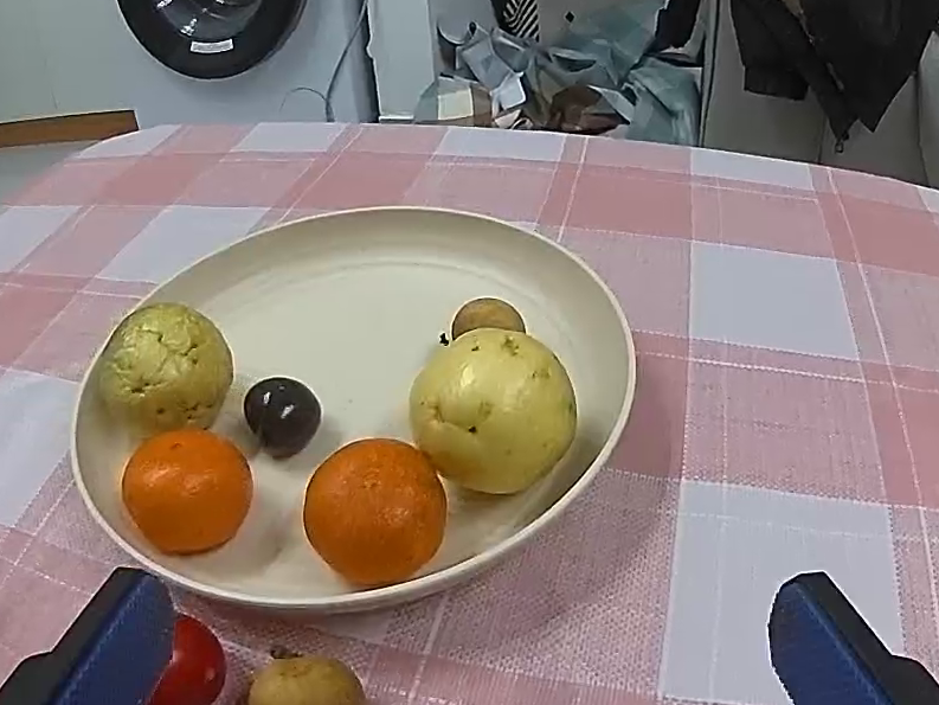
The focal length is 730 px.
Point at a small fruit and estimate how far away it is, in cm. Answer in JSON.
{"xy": [185, 482], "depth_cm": 19.0}
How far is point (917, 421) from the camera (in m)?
0.230
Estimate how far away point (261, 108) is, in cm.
134.6
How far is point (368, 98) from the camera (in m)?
1.334
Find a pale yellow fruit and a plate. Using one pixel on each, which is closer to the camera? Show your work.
Pale yellow fruit: pixel (494, 402), depth ≈ 18.6 cm
Plate: pixel (329, 301), depth ≈ 29.2 cm
Compare the depths: 18.6 < 29.2
Closer to the camera: pale yellow fruit
